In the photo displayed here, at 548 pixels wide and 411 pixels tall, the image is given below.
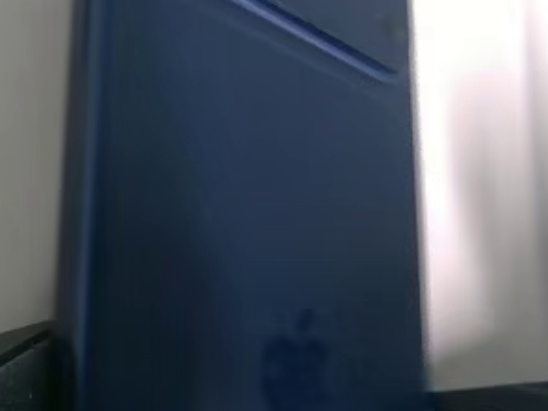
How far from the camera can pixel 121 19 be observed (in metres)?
0.098

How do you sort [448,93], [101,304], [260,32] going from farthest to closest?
[448,93], [260,32], [101,304]

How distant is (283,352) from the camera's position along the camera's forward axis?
0.108 meters

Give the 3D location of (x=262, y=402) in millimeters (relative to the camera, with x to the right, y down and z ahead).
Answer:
(-2, 28, 103)

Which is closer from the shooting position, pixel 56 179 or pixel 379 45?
pixel 56 179

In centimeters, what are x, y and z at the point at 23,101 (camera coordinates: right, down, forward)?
(-3.4, -1.4, 10.1)

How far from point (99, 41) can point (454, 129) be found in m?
0.103

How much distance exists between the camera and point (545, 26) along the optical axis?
0.703ft

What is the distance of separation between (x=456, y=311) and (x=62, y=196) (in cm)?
9.6

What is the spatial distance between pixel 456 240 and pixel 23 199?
10.2 centimetres

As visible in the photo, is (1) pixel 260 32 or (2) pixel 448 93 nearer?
(1) pixel 260 32

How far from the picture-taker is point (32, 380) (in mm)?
79

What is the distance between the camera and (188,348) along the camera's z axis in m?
0.094

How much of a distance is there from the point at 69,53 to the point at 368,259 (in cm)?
5.9

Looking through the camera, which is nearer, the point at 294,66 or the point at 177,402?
the point at 177,402

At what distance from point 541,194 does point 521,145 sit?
1.4cm

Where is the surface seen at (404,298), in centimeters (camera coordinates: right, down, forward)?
(2.4, 1.7, 13.3)

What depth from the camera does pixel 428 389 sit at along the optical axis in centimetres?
13.2

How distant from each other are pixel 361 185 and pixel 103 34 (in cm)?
5.4

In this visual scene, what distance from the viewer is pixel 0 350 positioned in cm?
7.6

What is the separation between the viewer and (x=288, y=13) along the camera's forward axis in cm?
12.4

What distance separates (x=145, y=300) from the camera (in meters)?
0.091

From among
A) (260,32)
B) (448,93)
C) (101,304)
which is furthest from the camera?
(448,93)
